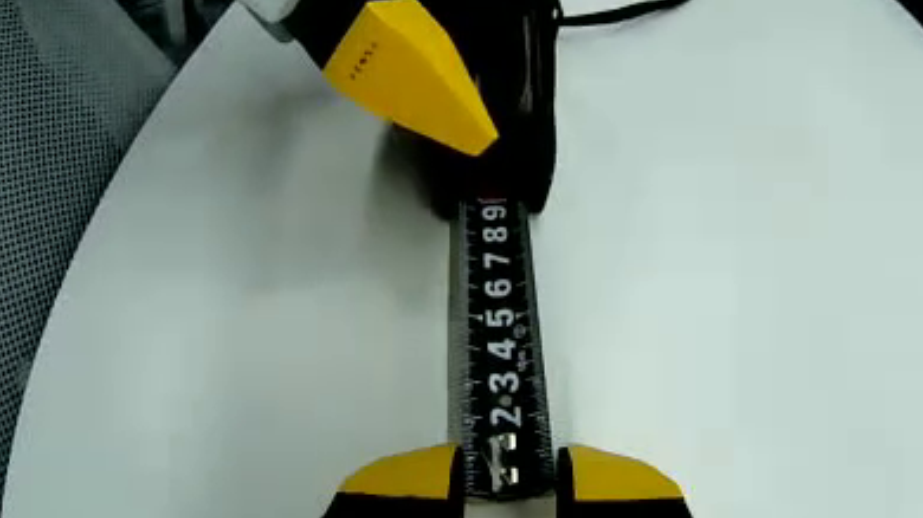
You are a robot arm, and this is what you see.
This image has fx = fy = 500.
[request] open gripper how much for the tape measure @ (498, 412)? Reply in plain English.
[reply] The width of the tape measure @ (498, 412) is 2.3 centimeters.
